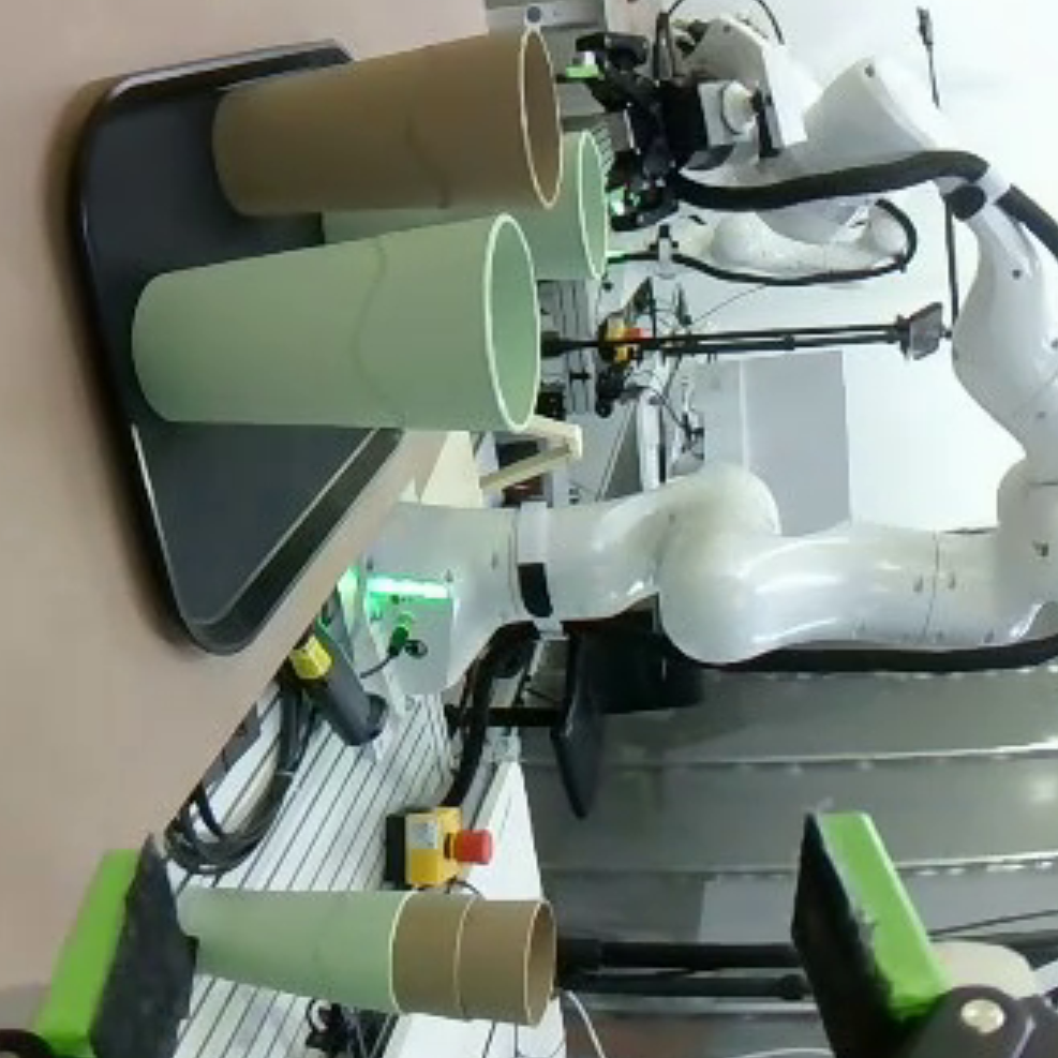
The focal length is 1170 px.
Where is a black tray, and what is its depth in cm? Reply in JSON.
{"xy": [239, 503], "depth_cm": 59.5}
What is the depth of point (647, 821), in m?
3.80
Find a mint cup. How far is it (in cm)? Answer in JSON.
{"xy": [410, 326], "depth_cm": 41.6}
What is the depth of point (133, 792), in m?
0.46
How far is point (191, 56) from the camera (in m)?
0.53
